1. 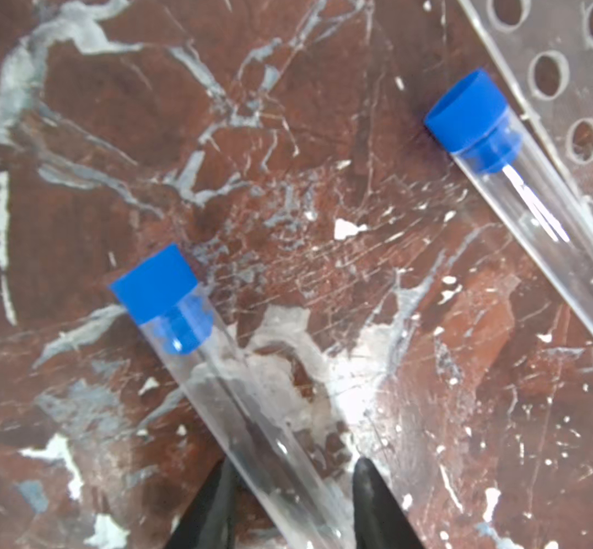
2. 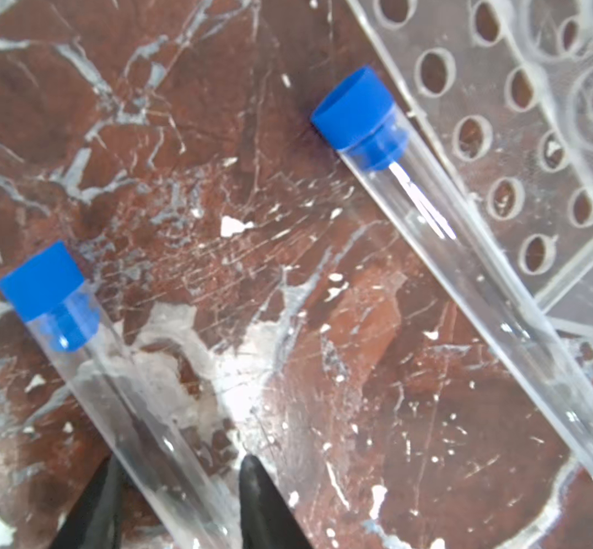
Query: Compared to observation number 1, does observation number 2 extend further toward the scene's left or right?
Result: right
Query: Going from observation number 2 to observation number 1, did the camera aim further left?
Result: yes
